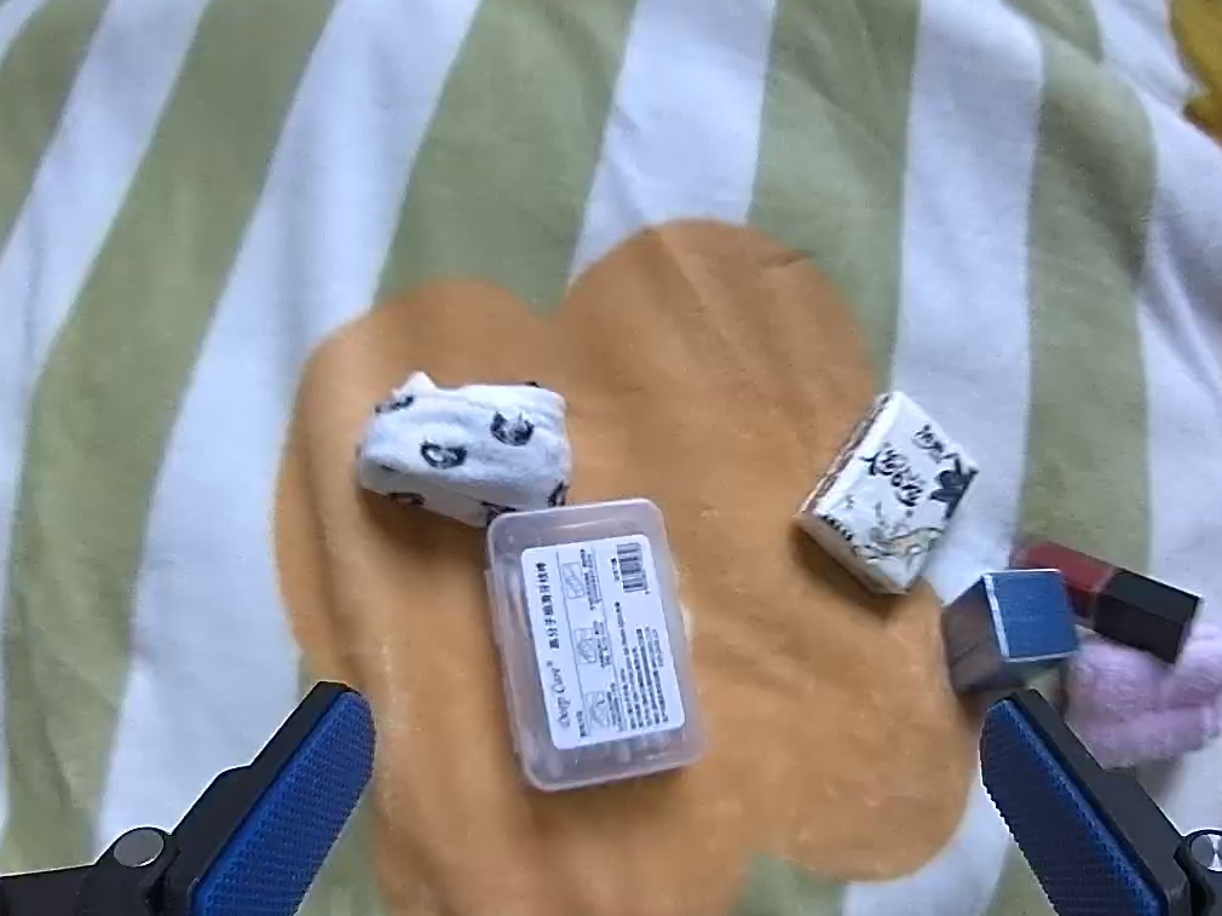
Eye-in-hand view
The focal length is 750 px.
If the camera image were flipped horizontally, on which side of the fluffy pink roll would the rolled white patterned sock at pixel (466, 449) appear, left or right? right
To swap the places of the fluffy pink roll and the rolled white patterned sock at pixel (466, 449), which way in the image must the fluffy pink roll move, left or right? left
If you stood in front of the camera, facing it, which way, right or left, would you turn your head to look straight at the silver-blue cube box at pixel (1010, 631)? left
